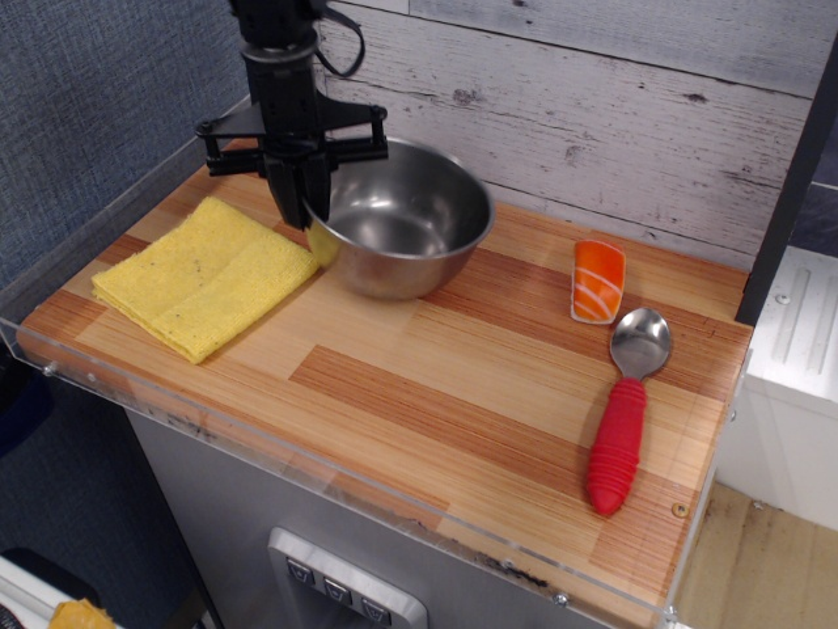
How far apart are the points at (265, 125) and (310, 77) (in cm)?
3.7
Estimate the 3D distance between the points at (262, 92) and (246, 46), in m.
0.024
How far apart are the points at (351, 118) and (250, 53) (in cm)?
6.5
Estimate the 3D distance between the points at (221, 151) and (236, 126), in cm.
2.2
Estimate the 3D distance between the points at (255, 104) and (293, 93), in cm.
4.4
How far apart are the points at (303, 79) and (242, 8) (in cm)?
4.5
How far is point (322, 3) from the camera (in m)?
0.395
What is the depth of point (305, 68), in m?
0.402
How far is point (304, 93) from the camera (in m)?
0.412
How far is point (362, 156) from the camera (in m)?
0.452
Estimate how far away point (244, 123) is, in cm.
43.2
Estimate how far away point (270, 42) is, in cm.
39.0
